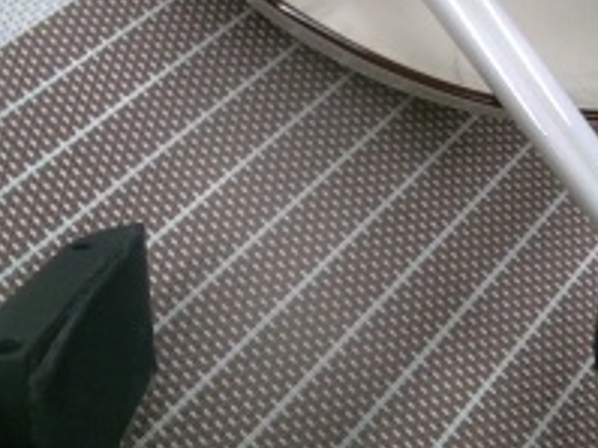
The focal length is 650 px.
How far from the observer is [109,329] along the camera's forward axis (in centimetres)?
8.1

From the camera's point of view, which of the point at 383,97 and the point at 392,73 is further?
the point at 383,97

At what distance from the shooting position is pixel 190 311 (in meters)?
0.12

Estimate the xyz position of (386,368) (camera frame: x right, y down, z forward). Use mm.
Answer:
(16, 27, 121)

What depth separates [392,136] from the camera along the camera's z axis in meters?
0.14

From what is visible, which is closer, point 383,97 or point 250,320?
point 250,320

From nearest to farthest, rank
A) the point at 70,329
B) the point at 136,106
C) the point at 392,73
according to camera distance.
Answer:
1. the point at 70,329
2. the point at 392,73
3. the point at 136,106

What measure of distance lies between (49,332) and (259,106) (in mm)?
78

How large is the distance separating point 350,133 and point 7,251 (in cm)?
7.0

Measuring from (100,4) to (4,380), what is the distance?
9.7cm

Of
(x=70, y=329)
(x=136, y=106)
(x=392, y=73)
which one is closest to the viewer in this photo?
(x=70, y=329)

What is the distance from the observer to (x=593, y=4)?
14.9 centimetres

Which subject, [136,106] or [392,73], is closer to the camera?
[392,73]

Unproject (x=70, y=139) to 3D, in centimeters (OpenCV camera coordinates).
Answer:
(-4.4, -1.6, 12.6)

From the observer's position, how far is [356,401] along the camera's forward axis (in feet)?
0.39

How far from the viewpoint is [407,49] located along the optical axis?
13.3 cm

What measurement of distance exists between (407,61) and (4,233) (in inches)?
3.29

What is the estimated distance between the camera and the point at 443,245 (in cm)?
13.1

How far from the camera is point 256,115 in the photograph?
0.441 ft

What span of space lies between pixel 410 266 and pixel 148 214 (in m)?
0.05

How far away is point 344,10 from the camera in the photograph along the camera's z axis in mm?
135

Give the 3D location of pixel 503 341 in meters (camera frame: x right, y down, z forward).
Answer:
(0.040, 0.023, 0.127)
